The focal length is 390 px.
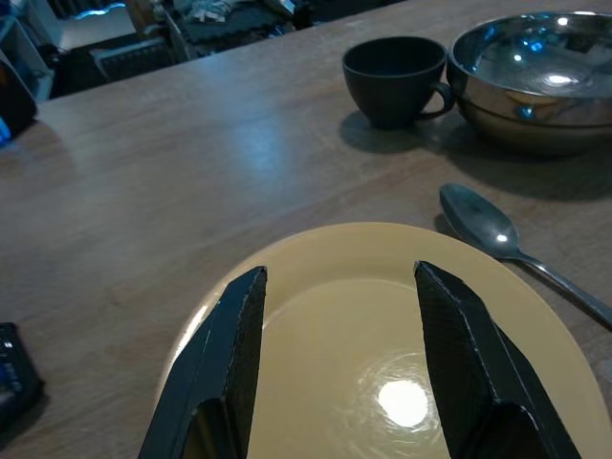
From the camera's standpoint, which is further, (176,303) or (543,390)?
(176,303)

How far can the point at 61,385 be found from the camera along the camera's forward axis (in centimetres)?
23.3

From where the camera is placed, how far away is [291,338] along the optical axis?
23.3 centimetres

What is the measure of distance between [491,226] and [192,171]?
271 mm

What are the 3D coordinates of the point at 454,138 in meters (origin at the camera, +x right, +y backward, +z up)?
(0.135, -0.365, 0.084)

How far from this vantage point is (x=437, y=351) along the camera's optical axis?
92 mm

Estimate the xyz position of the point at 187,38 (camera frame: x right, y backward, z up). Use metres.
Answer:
(-0.405, -1.283, 0.626)

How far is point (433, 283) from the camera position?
9.7cm

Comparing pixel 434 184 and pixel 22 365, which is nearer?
pixel 22 365

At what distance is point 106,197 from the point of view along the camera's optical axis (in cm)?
37.1

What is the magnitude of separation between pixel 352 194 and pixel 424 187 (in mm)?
59

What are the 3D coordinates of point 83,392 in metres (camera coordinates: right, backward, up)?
(-0.134, -0.228, -0.097)

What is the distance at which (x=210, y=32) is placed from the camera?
50.47 inches

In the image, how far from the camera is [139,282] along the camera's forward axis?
286 millimetres

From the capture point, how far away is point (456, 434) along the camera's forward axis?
0.08m

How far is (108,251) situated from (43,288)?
52 mm

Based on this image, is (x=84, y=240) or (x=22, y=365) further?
(x=84, y=240)

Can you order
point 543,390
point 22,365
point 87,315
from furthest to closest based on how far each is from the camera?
point 87,315, point 22,365, point 543,390

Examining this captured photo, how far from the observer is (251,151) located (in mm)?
393

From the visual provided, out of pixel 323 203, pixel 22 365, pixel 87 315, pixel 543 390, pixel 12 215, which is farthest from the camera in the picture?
pixel 12 215

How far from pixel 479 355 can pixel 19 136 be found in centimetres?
59.3

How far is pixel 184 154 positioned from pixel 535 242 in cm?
33.1

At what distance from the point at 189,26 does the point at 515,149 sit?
1.29 metres
